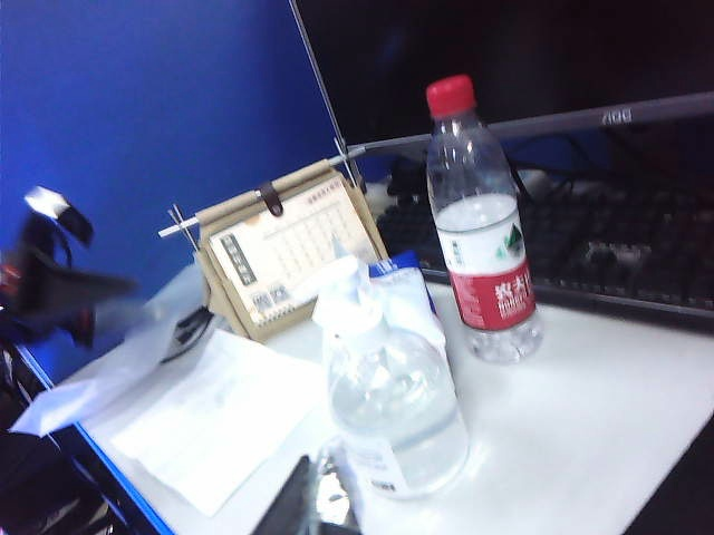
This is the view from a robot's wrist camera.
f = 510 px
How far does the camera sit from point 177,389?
21.9 in
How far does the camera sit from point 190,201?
29.1 in
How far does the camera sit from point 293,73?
32.2 in
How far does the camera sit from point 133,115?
26.5 in
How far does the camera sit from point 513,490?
12.8 in
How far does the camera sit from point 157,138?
27.5 in
